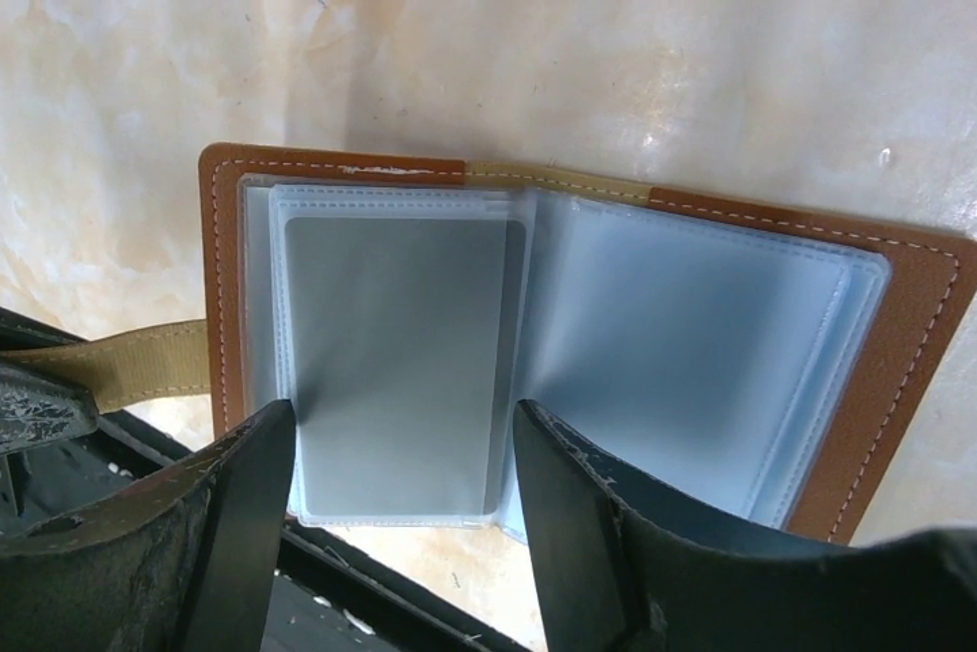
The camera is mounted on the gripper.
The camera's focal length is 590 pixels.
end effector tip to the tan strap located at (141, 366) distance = 2.5 inches
